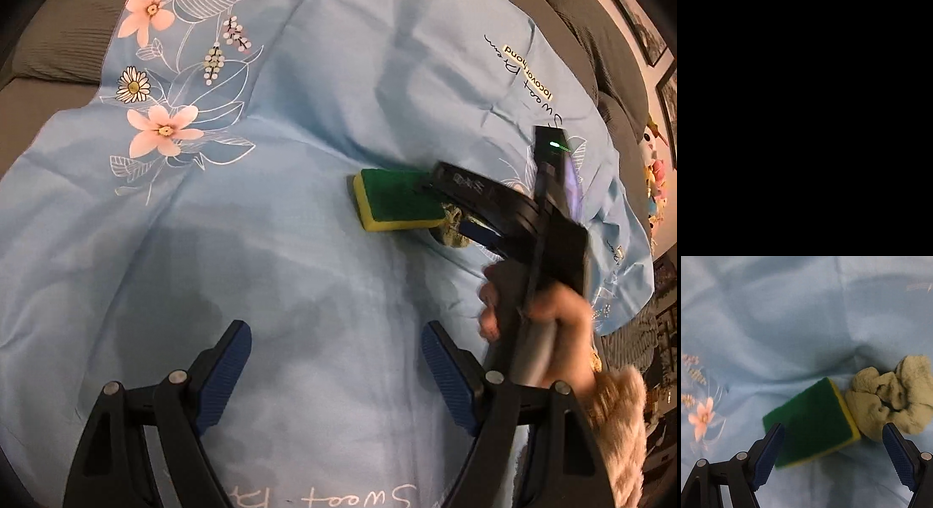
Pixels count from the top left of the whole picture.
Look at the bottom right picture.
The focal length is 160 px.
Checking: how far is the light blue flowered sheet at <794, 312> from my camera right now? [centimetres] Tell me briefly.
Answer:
Looking through the camera, the light blue flowered sheet at <794, 312> is about 13.1 centimetres away.
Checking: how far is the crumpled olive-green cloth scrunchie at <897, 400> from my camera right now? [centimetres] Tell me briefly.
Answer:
Looking through the camera, the crumpled olive-green cloth scrunchie at <897, 400> is about 12.4 centimetres away.
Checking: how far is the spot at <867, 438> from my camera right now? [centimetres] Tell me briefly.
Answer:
Looking through the camera, the spot at <867, 438> is about 13.9 centimetres away.
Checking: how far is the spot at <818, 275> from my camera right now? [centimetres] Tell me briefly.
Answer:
Looking through the camera, the spot at <818, 275> is about 10.3 centimetres away.
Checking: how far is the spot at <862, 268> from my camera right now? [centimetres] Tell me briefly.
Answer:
Looking through the camera, the spot at <862, 268> is about 8.8 centimetres away.
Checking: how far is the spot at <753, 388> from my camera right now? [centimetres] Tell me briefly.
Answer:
Looking through the camera, the spot at <753, 388> is about 25.5 centimetres away.
